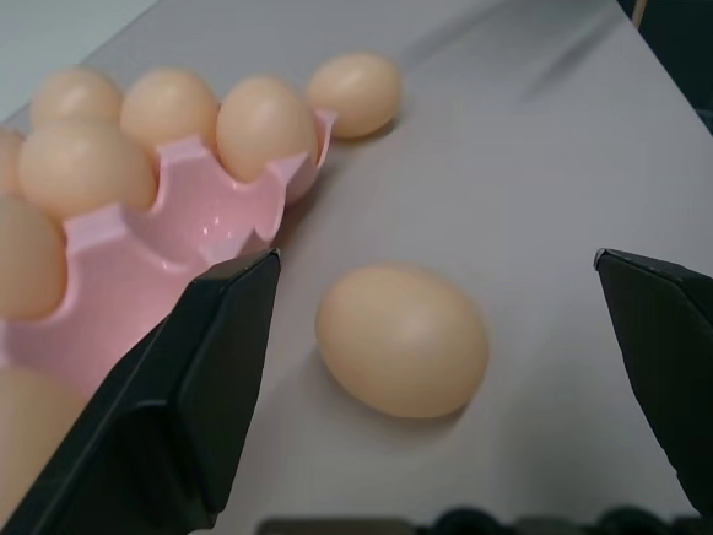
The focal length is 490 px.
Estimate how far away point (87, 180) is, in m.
0.153
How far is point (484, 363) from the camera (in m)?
0.122
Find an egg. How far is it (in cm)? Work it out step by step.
Location: (401, 339)
Edges: (318, 341), (487, 341)
Size in the image = 487 − 318 = 169 px
Real size ≈ 4.3 cm
Depth = focal length × real size / size in the image = 490 × 4.3 / 169 = 12.5 cm
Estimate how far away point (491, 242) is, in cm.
17.6
